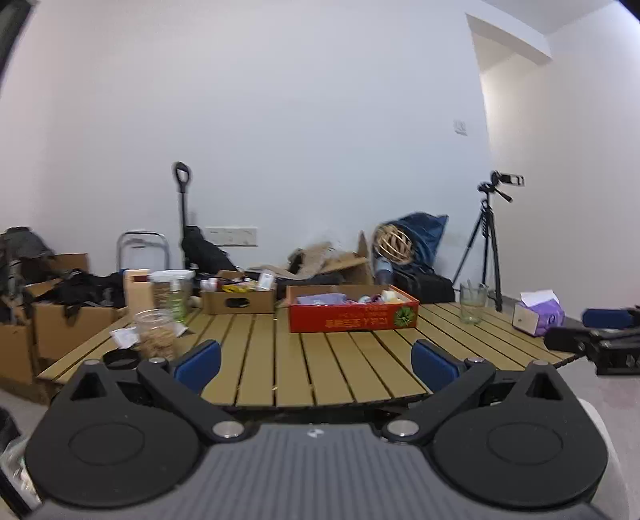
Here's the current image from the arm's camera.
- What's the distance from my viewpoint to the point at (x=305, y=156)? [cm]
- 141 centimeters
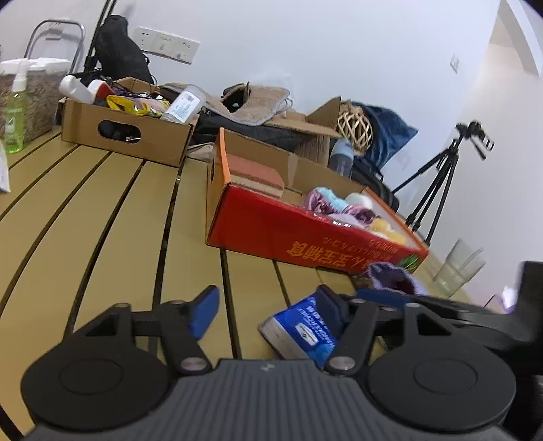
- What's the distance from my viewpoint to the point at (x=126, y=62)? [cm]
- 51 centimeters
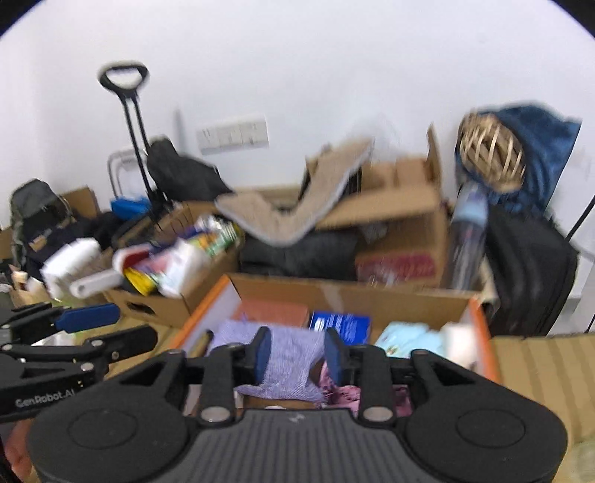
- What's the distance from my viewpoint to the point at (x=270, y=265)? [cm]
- 41 centimeters
